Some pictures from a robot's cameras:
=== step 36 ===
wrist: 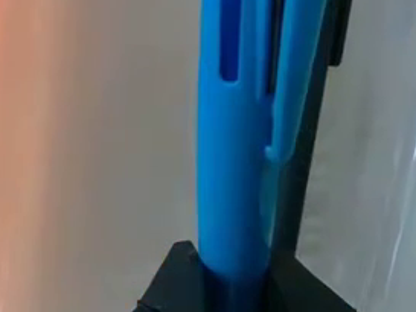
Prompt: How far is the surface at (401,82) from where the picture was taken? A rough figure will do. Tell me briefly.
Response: Roughly 144 mm.

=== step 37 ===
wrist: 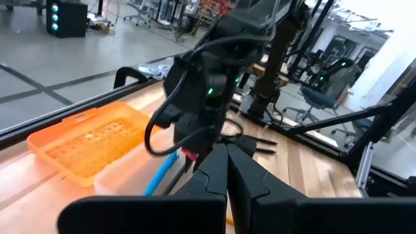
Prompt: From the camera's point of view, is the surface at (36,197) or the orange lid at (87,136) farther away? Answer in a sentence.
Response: The orange lid at (87,136) is more distant.

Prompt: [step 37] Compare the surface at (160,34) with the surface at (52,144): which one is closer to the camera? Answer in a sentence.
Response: The surface at (52,144) sits closer.

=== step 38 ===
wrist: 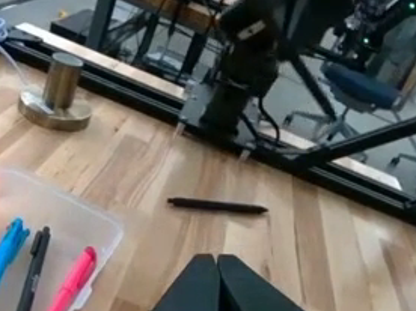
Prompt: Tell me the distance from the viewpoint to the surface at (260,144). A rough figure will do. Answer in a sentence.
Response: It's 770 mm away.

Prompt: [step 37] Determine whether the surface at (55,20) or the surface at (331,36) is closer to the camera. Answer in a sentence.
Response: That would be the surface at (55,20).

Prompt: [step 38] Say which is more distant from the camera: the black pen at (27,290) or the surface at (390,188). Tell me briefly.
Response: the surface at (390,188)

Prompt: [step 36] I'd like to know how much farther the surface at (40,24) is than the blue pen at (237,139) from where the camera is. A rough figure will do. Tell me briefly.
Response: Close to 66 mm.

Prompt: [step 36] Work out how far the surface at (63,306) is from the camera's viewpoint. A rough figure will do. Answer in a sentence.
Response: The depth is 148 mm.

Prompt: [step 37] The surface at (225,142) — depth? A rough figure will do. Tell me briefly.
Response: Roughly 356 mm.

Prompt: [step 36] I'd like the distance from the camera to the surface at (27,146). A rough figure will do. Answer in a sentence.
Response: Its depth is about 144 mm.

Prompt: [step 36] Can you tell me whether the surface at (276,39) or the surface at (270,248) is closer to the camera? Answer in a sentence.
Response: The surface at (276,39) is nearer the lens.

